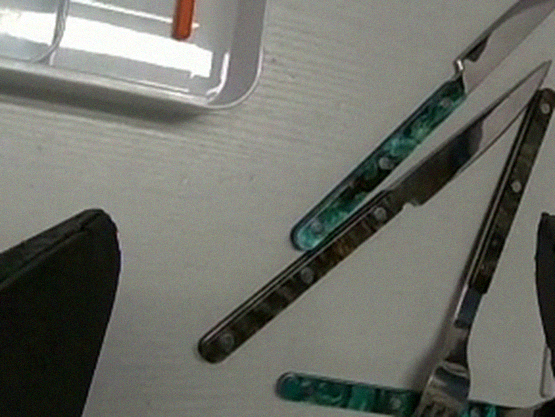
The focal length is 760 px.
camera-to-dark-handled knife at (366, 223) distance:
35.6 centimetres.
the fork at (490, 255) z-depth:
37.7 centimetres.
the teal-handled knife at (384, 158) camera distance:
35.8 centimetres.
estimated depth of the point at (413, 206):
37.2 centimetres.
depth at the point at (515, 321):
39.4 centimetres.
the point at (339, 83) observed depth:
35.5 centimetres.
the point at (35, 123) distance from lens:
31.4 centimetres.
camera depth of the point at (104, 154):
32.3 centimetres.
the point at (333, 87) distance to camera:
35.4 centimetres.
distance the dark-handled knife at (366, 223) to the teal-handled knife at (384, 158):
3.3 centimetres.
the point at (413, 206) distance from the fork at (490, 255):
4.7 centimetres.
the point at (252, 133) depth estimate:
34.3 centimetres.
